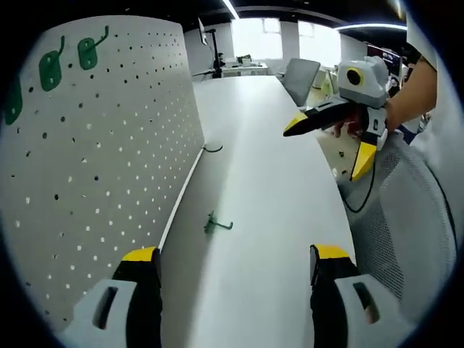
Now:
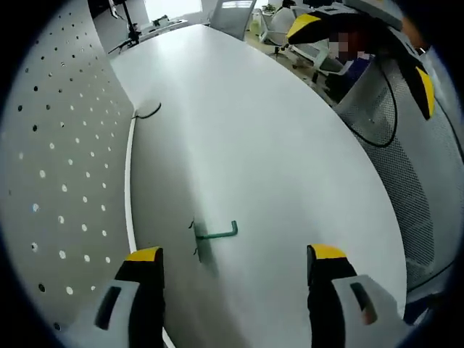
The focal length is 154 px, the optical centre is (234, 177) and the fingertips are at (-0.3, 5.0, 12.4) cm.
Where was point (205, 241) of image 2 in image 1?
[213, 224]
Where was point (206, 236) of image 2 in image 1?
[214, 222]
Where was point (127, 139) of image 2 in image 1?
[192, 164]
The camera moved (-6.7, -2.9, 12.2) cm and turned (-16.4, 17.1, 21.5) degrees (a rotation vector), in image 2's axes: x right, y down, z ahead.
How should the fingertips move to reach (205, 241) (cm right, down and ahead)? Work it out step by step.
In image 1: (213, 224)
Lens distortion: small
Corrected for the turn = (213, 224) rotated by (16.4, -17.1, -21.5) degrees = (178, 194)
Parallax in y = 194 - 241 = -47 px
Pixels from centre = 194 - 177 = 17 px
Depth = (focal length × move down - pixels from centre × move ahead) / parallax = (154 × (-2.9) - 17 × 12.2) / (-47) = (-446.6 - 207.4) / (-47) = -654 / (-47) = 13.9 cm
Right of the camera ≈ -2.8 cm
Down from the camera ≈ 6.2 cm
Offset = (right, down, depth) - fingertips = (-2.8, 6.2, 13.9) - (-0.3, 5.0, 12.4) = (-2.5, 1.2, 1.5) cm
Between the fingers? maybe
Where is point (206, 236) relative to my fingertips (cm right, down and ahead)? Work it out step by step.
In image 1: (214, 222)
Lens distortion: small
Corrected for the turn = (214, 222) rotated by (16.4, -17.1, -21.5) degrees = (178, 192)
Parallax in y = 192 - 236 = -44 px
Pixels from centre = 192 - 177 = 15 px
Depth = (focal length × move down - pixels from centre × move ahead) / parallax = (154 × (-2.9) - 15 × 12.2) / (-44) = (-446.6 - 183) / (-44) = -629.6 / (-44) = 14.3 cm
Right of the camera ≈ -2.8 cm
Down from the camera ≈ 5.9 cm
Offset = (right, down, depth) - fingertips = (-2.8, 5.9, 14.3) - (-0.3, 5.0, 12.4) = (-2.5, 0.9, 1.9) cm
Between the fingers? no
